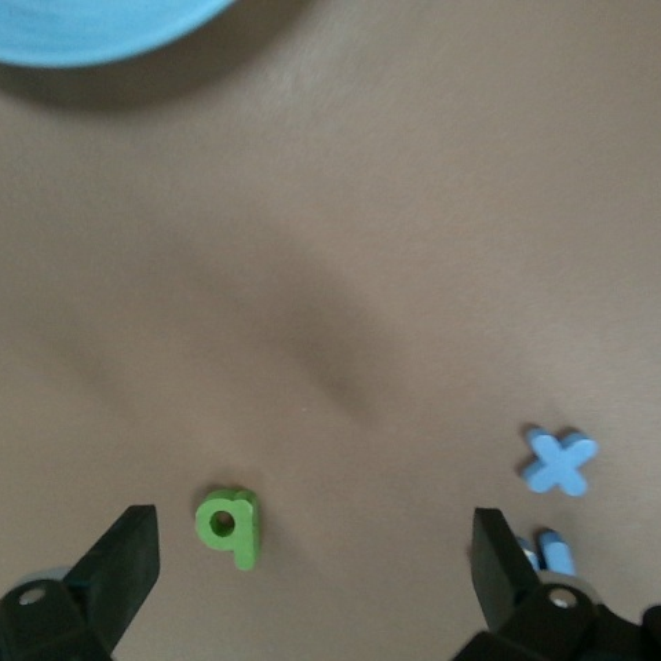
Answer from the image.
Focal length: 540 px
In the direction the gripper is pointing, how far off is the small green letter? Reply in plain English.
The along-axis distance from the fingertips to the small green letter works out to 0.058 meters.

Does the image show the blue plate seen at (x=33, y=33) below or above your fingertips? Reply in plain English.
The blue plate seen at (x=33, y=33) appears above the fingertips in the image.

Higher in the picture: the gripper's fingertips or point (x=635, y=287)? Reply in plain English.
Point (x=635, y=287) is higher in the picture.

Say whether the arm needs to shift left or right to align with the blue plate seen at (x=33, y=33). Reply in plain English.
Relative to my fingers, the blue plate is on my left.

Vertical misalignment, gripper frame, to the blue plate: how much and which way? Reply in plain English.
The up/down offset of the blue plate from the tool axis, in the gripper's frame, is 0.161 meters up.

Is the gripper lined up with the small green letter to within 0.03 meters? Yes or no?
no

